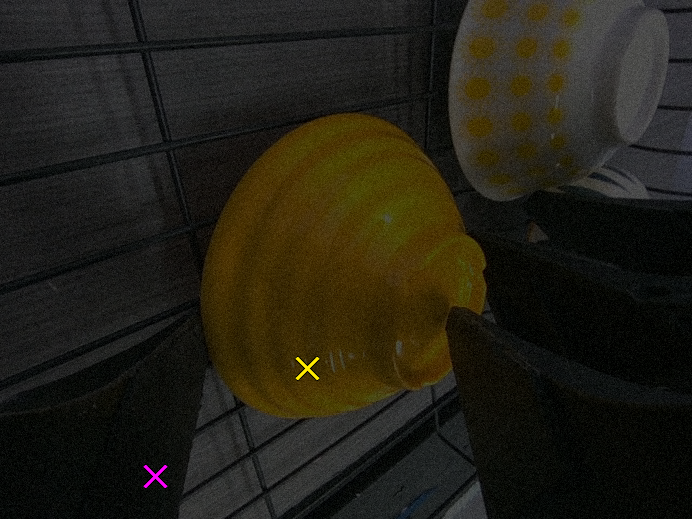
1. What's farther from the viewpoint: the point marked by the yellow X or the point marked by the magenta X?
It would be the point marked by the yellow X.
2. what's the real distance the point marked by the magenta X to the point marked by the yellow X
I'd say 5.0 cm.
